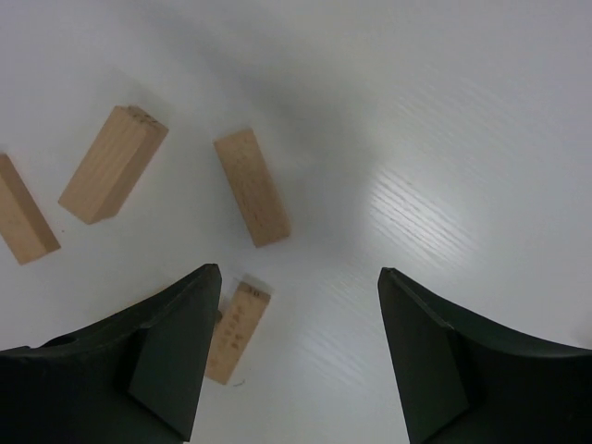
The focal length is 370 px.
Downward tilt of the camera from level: 77 deg
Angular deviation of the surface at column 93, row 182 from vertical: 86 deg
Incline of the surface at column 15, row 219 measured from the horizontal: 1 deg
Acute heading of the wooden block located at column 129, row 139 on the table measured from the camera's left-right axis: 52 deg
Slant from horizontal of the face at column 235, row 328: 1 deg
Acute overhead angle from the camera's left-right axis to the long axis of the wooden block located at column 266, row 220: 69 deg
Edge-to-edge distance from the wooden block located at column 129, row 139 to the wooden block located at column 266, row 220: 3.3 cm
